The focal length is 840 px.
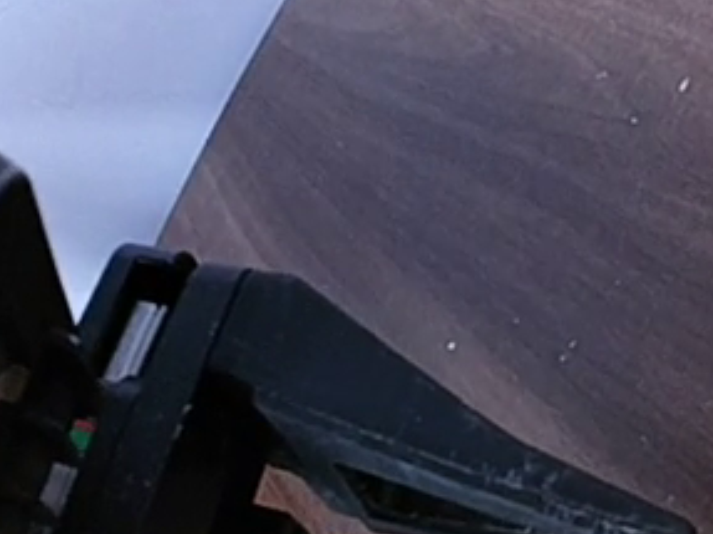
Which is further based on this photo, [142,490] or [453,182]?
[453,182]

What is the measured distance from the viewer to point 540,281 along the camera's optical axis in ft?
0.94

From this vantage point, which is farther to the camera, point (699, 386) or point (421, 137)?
point (421, 137)

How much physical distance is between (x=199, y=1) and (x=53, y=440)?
521 millimetres

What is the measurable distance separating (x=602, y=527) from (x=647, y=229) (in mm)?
156

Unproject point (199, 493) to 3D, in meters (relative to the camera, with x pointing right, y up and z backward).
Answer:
(-0.025, -0.034, -0.126)

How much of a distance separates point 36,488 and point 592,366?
183 millimetres

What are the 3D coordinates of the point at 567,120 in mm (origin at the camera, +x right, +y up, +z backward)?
(77, 54, -299)

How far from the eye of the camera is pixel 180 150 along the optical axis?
0.64 m

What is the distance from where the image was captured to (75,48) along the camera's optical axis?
0.58 meters

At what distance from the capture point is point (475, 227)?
0.32 meters

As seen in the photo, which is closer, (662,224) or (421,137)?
(662,224)

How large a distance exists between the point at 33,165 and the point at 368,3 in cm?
30.3

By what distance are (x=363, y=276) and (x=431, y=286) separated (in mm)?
48

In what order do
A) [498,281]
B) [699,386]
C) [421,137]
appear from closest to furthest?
1. [699,386]
2. [498,281]
3. [421,137]

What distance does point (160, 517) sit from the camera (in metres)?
0.12

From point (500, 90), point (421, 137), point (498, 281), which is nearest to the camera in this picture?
point (498, 281)

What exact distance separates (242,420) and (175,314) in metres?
0.02

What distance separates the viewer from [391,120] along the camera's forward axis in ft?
1.30

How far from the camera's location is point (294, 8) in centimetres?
54.7

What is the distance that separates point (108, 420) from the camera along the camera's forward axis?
122 mm

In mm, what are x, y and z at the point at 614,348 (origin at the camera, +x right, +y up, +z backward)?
(79, -25, -249)

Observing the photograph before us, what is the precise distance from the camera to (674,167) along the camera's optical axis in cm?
25.2
